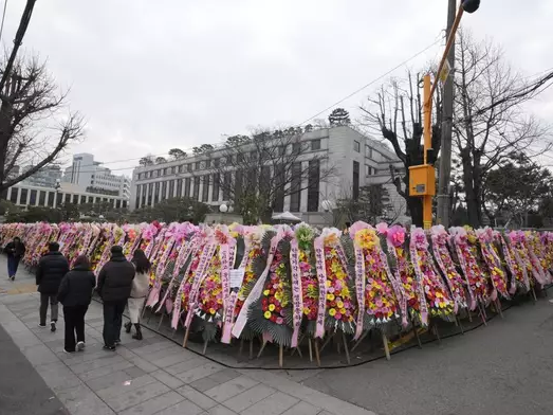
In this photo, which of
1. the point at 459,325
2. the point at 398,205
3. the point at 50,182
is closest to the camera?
the point at 459,325

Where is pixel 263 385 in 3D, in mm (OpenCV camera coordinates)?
(-142, 2030, 3746)

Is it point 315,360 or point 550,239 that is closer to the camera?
point 315,360

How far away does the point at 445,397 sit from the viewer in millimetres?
3430

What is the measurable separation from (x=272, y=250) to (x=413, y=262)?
2.27m

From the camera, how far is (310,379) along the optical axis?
12.8 ft

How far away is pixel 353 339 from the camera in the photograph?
14.2ft

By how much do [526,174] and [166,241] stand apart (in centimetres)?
2559

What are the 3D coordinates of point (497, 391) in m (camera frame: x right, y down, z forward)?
(2.43, 2.02, 3.56)

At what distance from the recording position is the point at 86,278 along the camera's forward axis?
16.3ft

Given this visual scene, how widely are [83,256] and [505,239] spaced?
8.50 metres

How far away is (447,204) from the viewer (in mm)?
7767

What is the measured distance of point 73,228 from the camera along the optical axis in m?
11.3

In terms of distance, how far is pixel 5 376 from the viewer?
13.3 feet

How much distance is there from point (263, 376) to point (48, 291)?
4402 mm

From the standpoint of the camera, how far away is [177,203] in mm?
42581

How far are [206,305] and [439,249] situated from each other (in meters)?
3.96

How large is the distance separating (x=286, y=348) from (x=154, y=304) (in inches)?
110

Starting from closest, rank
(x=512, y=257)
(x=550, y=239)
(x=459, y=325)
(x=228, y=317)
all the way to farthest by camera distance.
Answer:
(x=228, y=317) < (x=459, y=325) < (x=512, y=257) < (x=550, y=239)

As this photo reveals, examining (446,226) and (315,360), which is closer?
(315,360)

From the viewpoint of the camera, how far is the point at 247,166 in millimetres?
28399

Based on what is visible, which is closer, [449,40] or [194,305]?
[194,305]

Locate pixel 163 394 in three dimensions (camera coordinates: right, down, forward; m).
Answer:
(-1.23, 2.03, 3.60)
